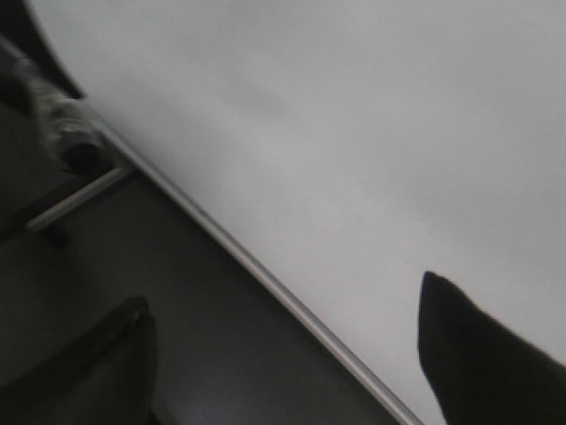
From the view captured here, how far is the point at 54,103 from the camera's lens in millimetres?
212

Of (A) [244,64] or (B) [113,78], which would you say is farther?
(B) [113,78]

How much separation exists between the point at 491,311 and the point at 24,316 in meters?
1.11

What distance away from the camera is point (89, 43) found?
53.7 centimetres

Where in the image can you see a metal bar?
[76, 198]

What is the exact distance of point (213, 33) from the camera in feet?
1.42

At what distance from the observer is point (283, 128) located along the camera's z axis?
1.348ft

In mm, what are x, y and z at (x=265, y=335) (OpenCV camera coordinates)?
(-42, 292, 1087)

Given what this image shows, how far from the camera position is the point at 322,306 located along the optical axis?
0.43 meters

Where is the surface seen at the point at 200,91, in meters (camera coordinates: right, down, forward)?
(-0.083, -0.123, 0.460)

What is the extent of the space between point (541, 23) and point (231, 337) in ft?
3.10

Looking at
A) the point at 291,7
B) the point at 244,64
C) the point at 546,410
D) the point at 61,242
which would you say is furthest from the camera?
the point at 61,242

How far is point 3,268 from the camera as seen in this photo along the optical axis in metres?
1.18

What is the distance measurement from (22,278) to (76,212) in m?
0.21

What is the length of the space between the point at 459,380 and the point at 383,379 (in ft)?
1.08

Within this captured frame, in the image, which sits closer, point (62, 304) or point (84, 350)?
point (84, 350)

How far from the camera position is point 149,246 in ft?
3.98

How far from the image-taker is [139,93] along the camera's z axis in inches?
20.16
